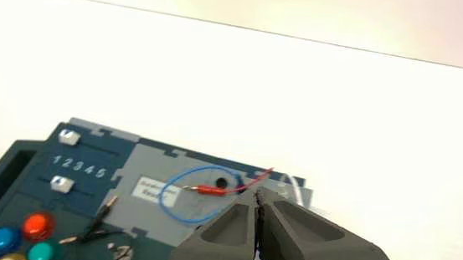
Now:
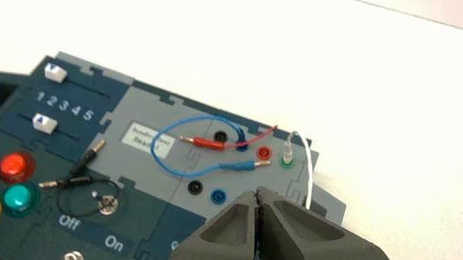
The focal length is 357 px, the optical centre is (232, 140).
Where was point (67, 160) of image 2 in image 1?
[84, 216]
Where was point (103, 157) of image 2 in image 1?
[116, 211]
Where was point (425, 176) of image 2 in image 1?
[419, 203]
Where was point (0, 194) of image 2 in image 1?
[25, 252]
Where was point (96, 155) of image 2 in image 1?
[110, 209]
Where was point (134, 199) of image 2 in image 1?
[147, 247]
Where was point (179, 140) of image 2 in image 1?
[184, 189]
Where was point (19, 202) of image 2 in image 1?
[42, 259]
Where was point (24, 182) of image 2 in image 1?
[46, 240]
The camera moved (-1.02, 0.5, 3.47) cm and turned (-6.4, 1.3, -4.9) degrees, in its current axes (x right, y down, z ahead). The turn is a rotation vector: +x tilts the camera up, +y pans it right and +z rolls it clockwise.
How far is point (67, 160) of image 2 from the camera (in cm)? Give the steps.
Match in image 1: (84, 216)
Lens distortion: small
Without the rotation = (84, 216) rotated by (6.4, -1.3, 4.9) degrees = (73, 163)
Parallax in x = 73 - 67 = 6 px, too small to triangulate
Depth by eye ≈ 34.0 cm
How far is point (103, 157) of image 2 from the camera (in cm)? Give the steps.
Match in image 1: (116, 211)
Lens distortion: small
Without the rotation = (116, 211) rotated by (6.4, -1.3, 4.9) degrees = (105, 160)
Parallax in y = 160 - 157 = 3 px, too small to triangulate
Depth by eye ≈ 34.1 cm
